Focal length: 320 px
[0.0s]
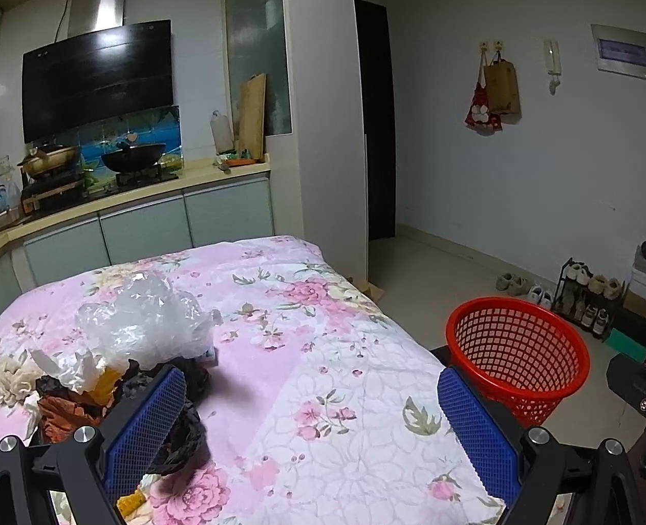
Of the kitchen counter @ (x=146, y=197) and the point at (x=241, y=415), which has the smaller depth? The point at (x=241, y=415)
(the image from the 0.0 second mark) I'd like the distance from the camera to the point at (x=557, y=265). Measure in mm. 1574 millimeters
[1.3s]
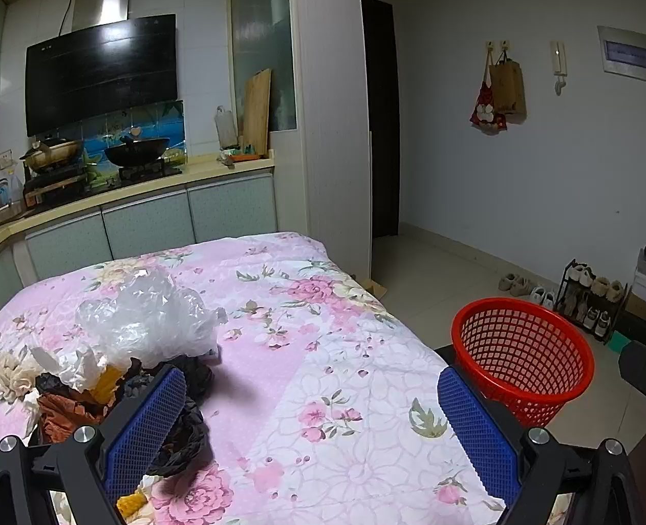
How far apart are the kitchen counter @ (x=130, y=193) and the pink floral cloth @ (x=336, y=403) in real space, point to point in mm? 1162 millimeters
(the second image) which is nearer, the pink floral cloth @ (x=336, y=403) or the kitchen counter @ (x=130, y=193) The pink floral cloth
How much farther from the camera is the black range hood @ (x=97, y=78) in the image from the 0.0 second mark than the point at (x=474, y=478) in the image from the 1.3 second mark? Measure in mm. 913 millimeters
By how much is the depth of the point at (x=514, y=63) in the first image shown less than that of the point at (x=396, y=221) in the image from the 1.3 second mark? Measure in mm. 1293 millimeters
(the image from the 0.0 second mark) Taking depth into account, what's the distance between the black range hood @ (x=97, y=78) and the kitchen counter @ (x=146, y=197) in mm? 811 millimeters
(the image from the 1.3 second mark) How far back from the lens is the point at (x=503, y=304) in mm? 412 millimeters
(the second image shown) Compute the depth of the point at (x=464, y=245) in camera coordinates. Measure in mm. 2201 millimeters
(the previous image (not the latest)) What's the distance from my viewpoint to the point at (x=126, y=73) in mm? 1164 millimeters
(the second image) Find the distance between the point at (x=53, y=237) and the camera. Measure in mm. 891 millimeters
